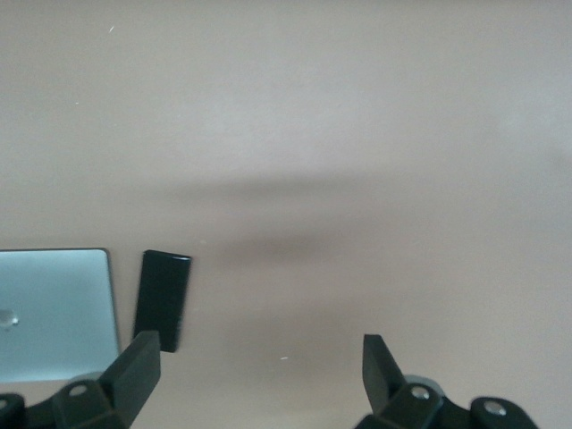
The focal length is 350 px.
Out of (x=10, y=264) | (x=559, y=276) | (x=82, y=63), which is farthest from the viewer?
(x=559, y=276)

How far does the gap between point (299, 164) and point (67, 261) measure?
37.4 cm

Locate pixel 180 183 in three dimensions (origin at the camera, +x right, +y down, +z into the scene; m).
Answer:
(-0.158, -0.047, 0.506)

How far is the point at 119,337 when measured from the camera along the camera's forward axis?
543 mm

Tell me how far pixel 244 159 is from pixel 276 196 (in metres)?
0.071

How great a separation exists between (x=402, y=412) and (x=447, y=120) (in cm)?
50.3

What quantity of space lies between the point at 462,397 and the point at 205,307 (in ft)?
1.554

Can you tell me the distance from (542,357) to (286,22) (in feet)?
2.260

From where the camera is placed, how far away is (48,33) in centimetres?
46.1

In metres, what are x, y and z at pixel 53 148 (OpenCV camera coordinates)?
(-0.334, -0.095, 0.487)

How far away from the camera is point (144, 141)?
0.493 m

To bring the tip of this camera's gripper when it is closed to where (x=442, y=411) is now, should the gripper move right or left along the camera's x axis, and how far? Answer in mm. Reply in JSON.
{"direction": "right", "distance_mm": 56}

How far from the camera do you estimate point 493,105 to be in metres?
0.511

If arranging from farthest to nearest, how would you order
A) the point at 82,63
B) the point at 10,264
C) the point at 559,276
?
1. the point at 559,276
2. the point at 10,264
3. the point at 82,63

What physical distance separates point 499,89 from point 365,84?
0.660 ft

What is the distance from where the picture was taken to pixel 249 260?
1.750 ft

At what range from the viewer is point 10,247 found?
50.9cm

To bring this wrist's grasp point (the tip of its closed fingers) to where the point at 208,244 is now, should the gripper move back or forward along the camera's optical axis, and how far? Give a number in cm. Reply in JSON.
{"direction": "forward", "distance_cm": 36.2}

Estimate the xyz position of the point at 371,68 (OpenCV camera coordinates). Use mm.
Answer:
(119, -211, 492)

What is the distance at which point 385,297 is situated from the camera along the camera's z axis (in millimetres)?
558

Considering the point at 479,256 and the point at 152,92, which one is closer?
the point at 152,92

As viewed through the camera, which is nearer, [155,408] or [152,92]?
[152,92]

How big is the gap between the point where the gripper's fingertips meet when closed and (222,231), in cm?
37.2

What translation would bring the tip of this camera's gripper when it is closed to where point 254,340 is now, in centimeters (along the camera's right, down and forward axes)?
(-4.4, 14.1, 39.5)

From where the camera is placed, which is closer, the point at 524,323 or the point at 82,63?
the point at 82,63

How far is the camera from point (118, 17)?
462 millimetres

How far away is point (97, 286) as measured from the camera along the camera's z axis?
0.520 m
